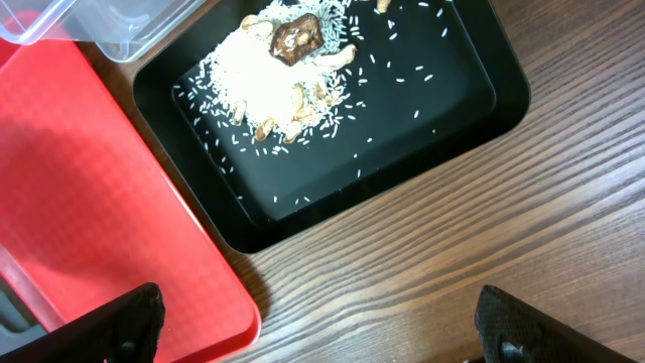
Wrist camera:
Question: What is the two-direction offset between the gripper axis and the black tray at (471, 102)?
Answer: right 11.9 centimeters and up 2.1 centimeters

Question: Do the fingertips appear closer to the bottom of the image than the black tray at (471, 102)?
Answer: yes

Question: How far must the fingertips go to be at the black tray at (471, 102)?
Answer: around 22.5 centimeters

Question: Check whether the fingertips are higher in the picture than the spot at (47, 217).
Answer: no

